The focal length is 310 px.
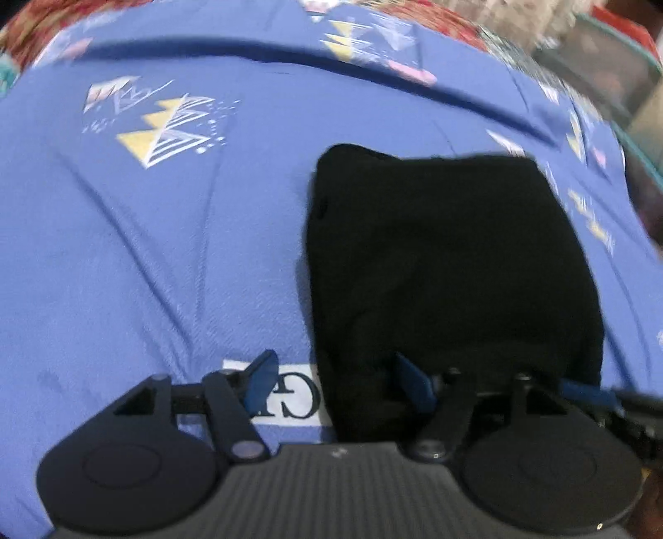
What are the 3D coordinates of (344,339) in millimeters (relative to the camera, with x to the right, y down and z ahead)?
(2, 23, 136)

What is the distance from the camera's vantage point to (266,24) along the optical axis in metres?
0.343

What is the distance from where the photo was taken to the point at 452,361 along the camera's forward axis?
130 mm

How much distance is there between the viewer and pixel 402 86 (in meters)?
0.392

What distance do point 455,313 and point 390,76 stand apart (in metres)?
0.410

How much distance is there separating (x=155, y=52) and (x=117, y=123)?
22.0cm

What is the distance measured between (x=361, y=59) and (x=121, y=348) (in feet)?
1.500

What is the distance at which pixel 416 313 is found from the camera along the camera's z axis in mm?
139

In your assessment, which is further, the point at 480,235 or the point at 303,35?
the point at 303,35

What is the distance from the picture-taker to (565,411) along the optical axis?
6.4 centimetres

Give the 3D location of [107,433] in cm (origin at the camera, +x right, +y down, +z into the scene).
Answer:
(-5.6, 3.5, 5.3)

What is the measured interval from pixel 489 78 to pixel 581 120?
1.056 ft

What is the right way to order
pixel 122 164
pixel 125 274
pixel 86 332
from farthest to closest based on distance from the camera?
pixel 122 164 → pixel 125 274 → pixel 86 332

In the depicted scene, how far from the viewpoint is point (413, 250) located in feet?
0.482

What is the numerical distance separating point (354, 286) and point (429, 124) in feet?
1.025

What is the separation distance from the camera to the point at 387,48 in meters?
0.387

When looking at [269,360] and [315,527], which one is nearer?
[315,527]

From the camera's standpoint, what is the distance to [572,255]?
14.9 centimetres

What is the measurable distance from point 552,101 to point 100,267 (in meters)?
0.803

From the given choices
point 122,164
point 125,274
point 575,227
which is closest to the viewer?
point 125,274

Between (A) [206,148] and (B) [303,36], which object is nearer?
(A) [206,148]

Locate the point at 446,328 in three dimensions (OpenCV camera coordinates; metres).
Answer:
(0.048, 0.018, 0.135)

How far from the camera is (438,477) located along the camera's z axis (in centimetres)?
5.0
